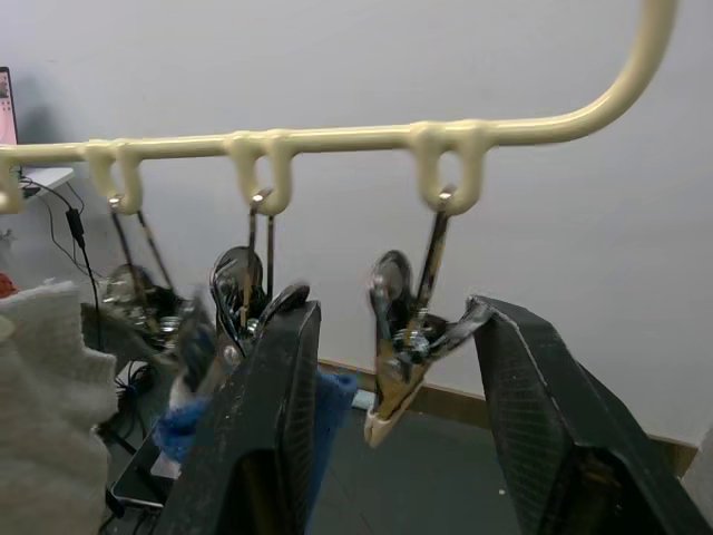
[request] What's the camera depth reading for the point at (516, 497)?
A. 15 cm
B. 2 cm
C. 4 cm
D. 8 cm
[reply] D.
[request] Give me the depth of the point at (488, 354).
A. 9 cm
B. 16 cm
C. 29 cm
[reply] A.
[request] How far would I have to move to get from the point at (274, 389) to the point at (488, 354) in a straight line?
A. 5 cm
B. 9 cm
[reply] A.
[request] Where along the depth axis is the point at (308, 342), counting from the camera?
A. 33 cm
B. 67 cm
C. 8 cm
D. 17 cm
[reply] C.
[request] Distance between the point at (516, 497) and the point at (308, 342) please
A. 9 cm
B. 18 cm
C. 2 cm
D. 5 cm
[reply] D.
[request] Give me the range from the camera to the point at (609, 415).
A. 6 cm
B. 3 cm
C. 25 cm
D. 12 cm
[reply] A.
